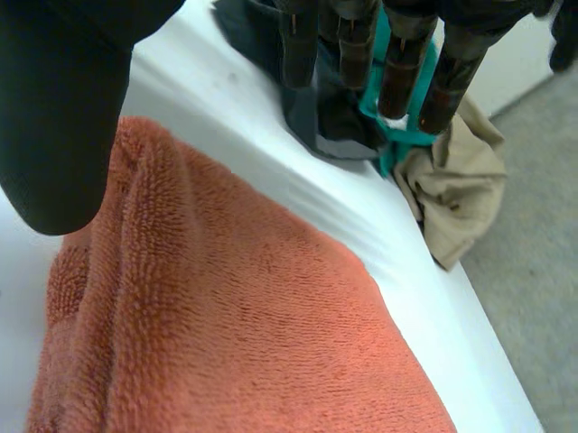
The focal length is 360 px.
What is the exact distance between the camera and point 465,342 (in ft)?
1.56

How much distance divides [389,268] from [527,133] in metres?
0.54

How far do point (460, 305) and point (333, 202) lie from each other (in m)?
0.30

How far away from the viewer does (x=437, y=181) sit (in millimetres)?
591

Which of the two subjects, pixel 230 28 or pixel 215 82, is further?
pixel 230 28

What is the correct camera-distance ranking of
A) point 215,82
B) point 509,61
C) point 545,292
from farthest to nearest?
point 509,61 > point 545,292 > point 215,82

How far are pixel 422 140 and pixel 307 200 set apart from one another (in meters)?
0.27

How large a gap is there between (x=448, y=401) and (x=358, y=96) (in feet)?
1.32

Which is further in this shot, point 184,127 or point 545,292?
point 545,292

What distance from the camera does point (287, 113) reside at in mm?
441

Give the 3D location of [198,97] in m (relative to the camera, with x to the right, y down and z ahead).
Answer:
(-0.081, -0.107, 0.327)

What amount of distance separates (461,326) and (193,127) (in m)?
0.45

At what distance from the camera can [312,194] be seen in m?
0.38

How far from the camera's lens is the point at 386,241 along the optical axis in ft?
1.52

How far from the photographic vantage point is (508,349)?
0.59 m

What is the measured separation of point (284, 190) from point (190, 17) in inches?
9.71

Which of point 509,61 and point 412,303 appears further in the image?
point 509,61

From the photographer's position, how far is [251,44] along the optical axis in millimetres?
467

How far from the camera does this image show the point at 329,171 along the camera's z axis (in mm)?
454

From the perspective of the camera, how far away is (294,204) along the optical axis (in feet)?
1.12

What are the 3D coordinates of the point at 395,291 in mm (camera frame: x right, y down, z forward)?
(122, 88, 397)

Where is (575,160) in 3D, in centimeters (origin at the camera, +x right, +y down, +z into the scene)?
(52.7, -9.7, 64.0)

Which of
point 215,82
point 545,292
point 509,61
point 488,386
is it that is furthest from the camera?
point 509,61
